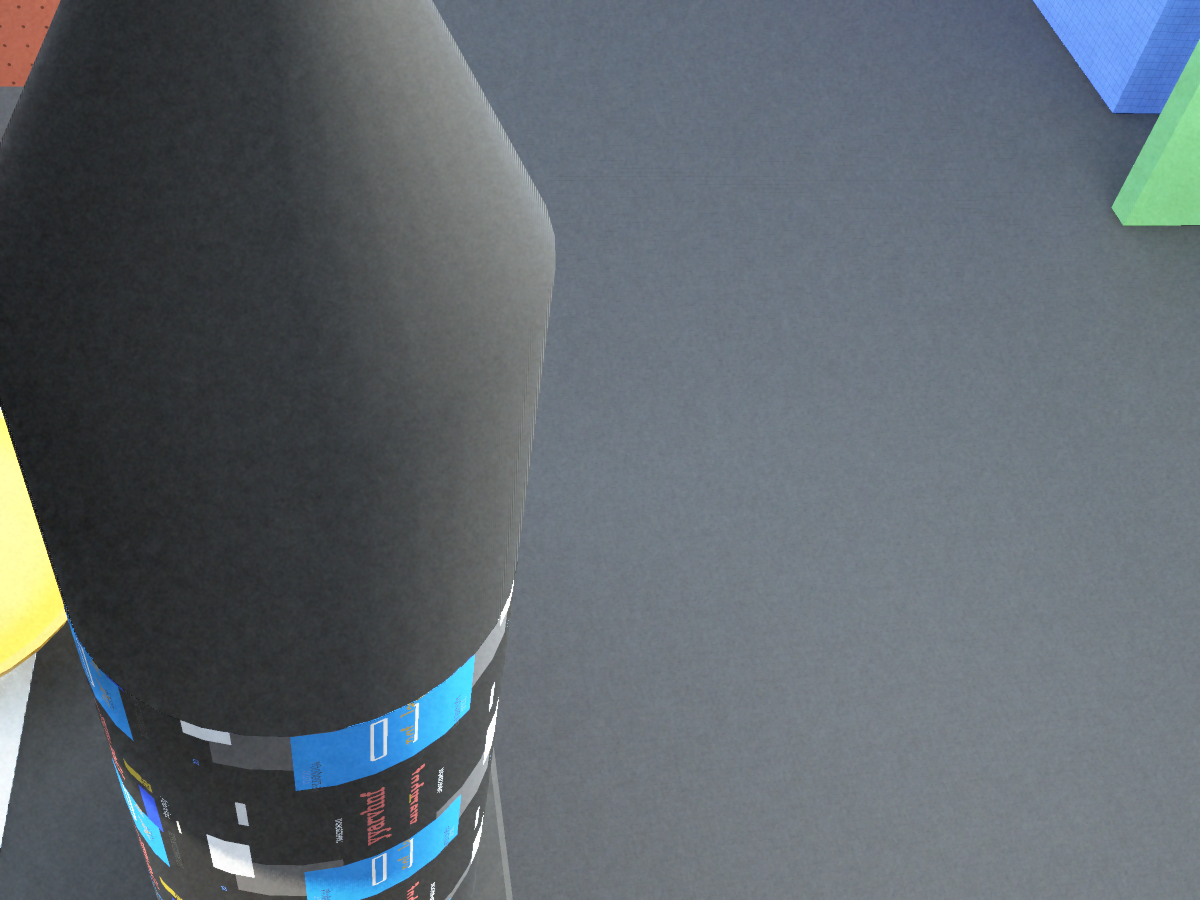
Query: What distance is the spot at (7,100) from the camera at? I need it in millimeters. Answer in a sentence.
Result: The spot at (7,100) lies at roughly 586 mm from the camera.
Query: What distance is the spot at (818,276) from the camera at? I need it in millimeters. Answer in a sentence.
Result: The spot at (818,276) lies at roughly 1634 mm from the camera.
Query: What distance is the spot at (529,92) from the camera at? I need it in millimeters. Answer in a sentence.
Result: The spot at (529,92) lies at roughly 1822 mm from the camera.
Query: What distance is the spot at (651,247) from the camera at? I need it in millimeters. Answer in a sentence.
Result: The spot at (651,247) lies at roughly 1631 mm from the camera.
